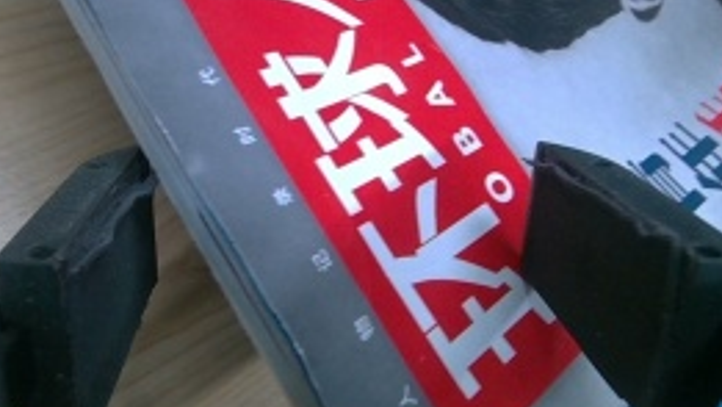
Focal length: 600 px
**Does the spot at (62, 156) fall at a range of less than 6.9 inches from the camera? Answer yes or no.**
Yes

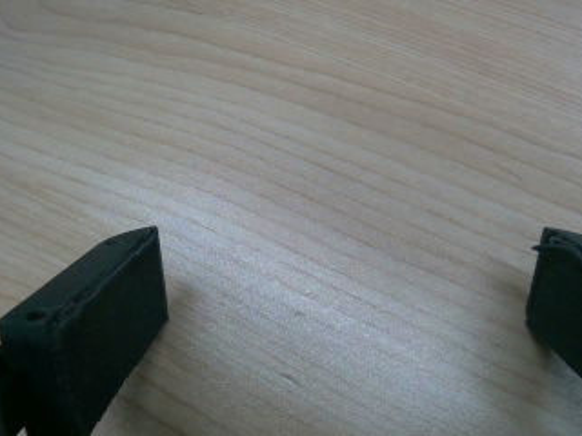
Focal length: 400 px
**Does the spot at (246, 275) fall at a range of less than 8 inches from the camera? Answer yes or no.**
Yes

